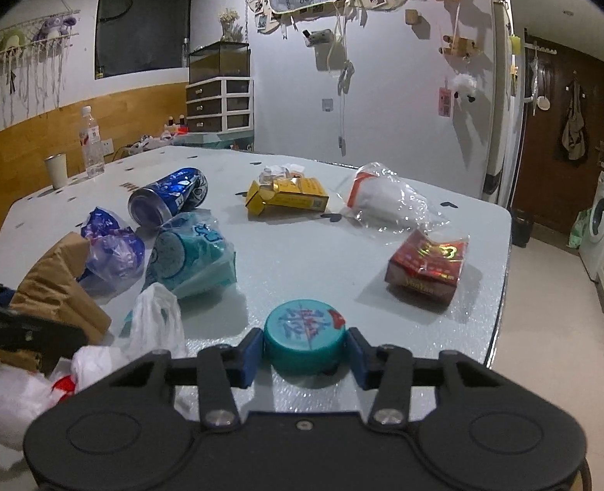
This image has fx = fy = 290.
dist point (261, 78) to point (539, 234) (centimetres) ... 271.2
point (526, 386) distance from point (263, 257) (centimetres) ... 123.1
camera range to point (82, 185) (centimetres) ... 62.8
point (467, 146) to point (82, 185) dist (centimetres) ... 120.4
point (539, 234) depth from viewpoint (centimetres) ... 207.9
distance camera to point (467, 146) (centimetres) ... 82.4
